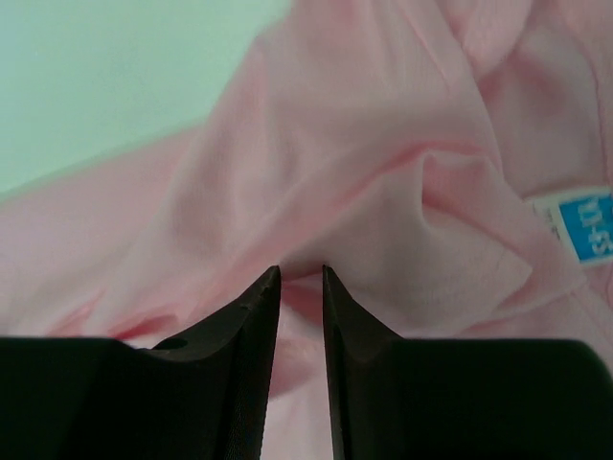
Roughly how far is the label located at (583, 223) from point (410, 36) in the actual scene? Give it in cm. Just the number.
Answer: 8.1
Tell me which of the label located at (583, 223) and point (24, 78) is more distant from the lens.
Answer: point (24, 78)
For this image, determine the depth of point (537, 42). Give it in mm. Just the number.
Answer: 110
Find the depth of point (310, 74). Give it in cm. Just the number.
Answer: 12.9
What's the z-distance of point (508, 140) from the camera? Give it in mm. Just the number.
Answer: 122
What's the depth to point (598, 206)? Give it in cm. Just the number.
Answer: 11.5
